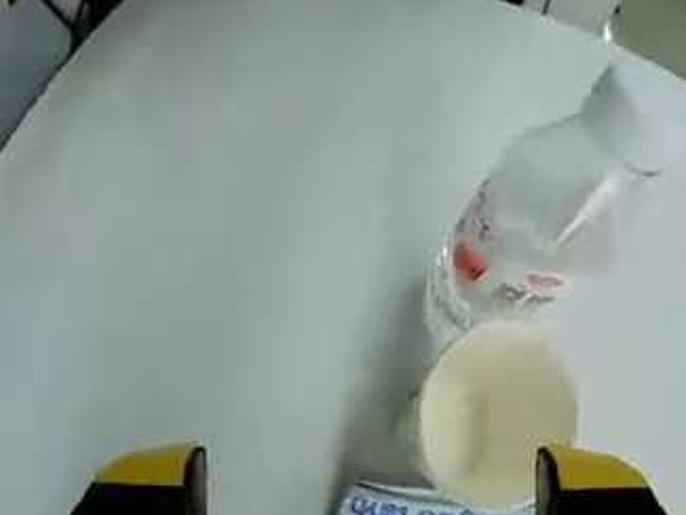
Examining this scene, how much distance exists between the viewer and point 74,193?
0.260 meters

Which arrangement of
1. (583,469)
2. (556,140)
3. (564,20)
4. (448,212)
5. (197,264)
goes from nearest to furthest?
(583,469)
(556,140)
(197,264)
(448,212)
(564,20)

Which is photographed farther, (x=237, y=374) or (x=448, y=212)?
(x=448, y=212)

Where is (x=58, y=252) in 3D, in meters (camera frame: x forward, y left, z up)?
(0.240, 0.181, 0.003)

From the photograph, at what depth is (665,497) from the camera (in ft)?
0.661

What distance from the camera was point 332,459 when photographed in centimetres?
20.8

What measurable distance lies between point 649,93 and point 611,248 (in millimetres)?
54

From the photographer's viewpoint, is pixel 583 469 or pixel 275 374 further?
pixel 275 374

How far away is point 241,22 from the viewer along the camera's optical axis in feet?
1.148

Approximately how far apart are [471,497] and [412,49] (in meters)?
0.343

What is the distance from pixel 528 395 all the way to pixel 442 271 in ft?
0.267

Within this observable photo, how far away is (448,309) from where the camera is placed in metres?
0.214

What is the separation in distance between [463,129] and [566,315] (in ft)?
0.507

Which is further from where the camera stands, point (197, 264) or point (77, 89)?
point (77, 89)

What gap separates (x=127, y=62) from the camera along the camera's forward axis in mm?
318

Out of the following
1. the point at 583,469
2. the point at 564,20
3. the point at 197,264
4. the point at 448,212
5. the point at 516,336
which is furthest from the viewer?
the point at 564,20

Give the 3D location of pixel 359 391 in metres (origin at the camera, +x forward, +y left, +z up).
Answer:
(0.225, -0.009, -0.070)

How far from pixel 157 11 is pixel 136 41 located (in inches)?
1.93

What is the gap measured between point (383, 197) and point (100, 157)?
7.83 inches

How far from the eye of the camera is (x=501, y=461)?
0.473 ft

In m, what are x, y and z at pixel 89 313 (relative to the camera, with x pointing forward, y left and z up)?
(0.226, 0.147, -0.033)

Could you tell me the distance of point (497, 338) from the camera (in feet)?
0.534

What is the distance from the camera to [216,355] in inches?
8.89
